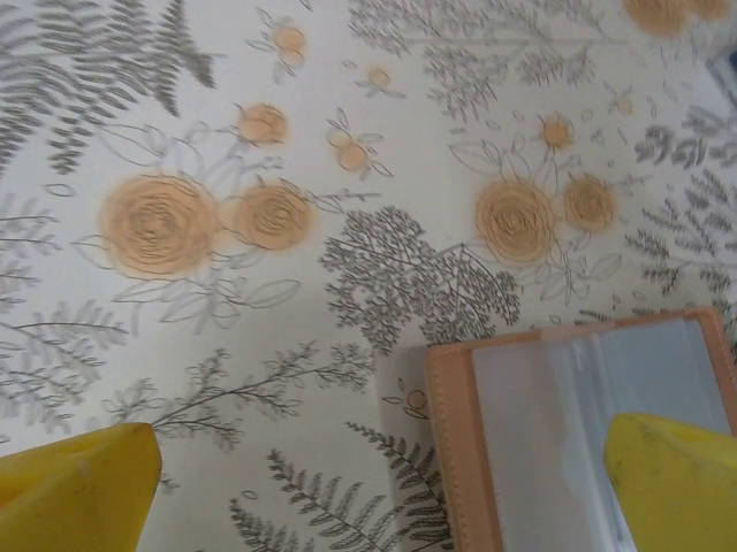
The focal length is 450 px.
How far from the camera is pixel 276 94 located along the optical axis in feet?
0.618

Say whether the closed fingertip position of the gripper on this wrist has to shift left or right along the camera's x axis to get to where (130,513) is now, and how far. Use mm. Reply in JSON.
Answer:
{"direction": "left", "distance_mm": 49}

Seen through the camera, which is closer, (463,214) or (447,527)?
(447,527)

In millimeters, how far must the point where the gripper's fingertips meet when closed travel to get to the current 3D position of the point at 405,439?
81

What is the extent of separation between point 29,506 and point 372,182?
0.154 metres

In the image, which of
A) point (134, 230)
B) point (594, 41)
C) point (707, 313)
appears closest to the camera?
point (134, 230)

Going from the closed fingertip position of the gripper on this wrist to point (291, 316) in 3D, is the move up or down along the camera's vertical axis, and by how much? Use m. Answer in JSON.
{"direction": "up", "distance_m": 0.019}

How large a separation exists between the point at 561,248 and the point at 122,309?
18.2 centimetres

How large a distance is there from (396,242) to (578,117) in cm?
12.1

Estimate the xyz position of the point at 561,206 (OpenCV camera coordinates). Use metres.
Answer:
(0.089, -0.033, 0.209)

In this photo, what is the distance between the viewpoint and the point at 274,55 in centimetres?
19.2

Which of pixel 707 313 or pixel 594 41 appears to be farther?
pixel 594 41

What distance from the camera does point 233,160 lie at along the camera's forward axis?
0.177 m

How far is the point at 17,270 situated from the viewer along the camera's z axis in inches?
5.95

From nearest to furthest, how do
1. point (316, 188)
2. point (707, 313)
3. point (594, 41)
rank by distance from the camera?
point (316, 188), point (707, 313), point (594, 41)

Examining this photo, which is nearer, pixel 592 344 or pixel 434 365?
pixel 434 365

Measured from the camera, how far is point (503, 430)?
178 millimetres

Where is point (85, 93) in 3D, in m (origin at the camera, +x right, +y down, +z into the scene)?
(-0.110, -0.070, 0.170)

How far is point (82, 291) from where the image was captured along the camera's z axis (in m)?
0.154

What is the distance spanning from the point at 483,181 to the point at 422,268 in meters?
0.052

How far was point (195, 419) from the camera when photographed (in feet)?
0.505

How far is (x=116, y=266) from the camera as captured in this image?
0.159m

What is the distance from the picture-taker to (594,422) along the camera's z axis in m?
0.188

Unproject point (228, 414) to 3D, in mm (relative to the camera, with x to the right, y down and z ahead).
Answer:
(-50, 48, 156)

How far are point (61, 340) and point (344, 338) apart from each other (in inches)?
3.81

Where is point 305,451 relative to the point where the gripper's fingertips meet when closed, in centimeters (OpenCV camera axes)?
(-2.6, 2.8, 6.6)

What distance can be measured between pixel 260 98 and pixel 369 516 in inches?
6.65
